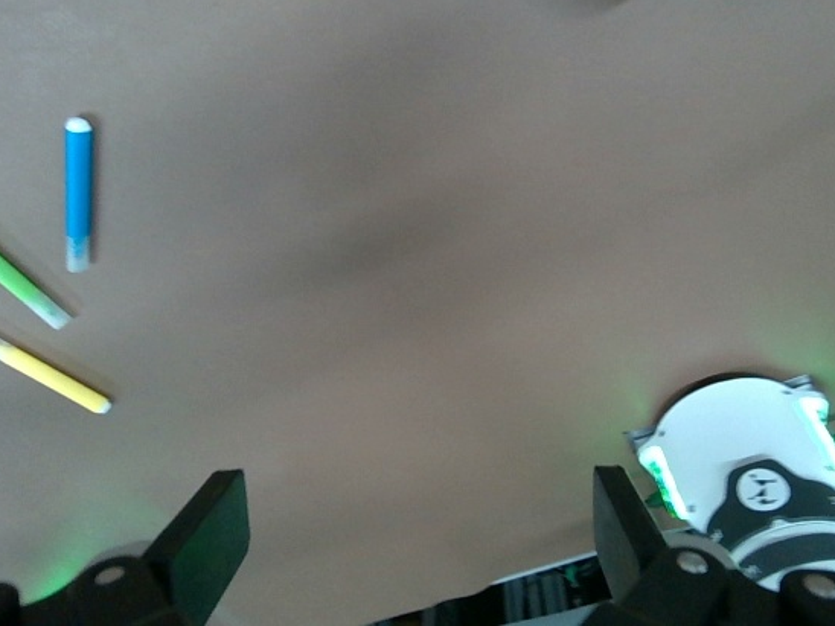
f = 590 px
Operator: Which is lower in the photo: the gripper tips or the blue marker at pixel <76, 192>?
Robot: the gripper tips
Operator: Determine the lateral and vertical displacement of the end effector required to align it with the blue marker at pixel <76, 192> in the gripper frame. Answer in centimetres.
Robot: left 27.1 centimetres; up 8.0 centimetres
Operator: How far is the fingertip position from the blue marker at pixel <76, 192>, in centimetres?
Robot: 40.1 centimetres
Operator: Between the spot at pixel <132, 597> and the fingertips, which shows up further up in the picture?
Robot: the fingertips
